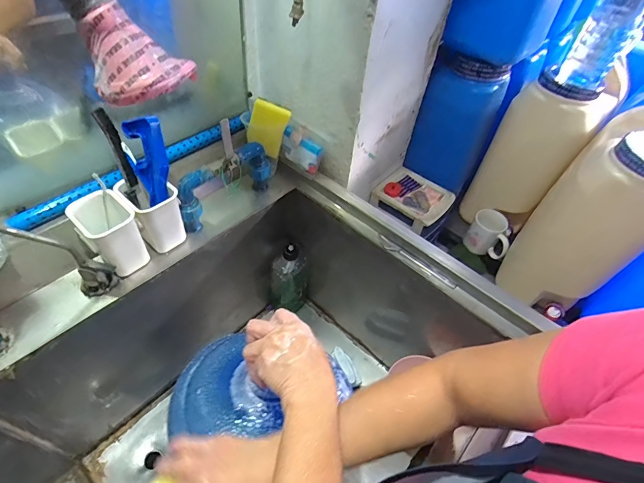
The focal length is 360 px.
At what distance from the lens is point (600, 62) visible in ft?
2.433

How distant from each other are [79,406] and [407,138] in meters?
0.999

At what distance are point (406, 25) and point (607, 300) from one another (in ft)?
2.162

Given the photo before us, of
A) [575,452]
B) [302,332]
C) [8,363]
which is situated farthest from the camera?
[8,363]

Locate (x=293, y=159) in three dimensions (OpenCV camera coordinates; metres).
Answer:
(-0.060, -0.176, 0.780)

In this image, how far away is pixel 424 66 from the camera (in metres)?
0.755

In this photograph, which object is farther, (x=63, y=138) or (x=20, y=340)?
(x=63, y=138)

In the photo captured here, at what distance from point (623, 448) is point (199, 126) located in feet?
2.418

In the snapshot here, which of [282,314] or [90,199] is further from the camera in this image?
[90,199]

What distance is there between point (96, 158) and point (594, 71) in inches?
38.79

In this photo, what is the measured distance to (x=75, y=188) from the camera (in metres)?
0.593

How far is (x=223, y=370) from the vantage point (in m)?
0.497

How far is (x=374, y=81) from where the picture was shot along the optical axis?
0.636m

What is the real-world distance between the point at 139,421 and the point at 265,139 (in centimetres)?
68.9

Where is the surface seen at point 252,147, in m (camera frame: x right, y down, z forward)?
(-0.131, -0.177, 0.686)

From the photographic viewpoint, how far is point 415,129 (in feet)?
3.075

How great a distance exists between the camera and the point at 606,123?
0.843 m

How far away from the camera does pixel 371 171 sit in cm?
88.0

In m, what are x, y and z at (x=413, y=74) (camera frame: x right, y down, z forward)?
(0.185, -0.337, 0.734)

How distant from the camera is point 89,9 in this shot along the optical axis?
0.222 metres

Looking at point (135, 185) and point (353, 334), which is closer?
point (135, 185)

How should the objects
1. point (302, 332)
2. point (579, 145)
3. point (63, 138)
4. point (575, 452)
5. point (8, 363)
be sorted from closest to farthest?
point (575, 452), point (302, 332), point (8, 363), point (63, 138), point (579, 145)

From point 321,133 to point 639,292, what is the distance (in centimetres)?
66.9
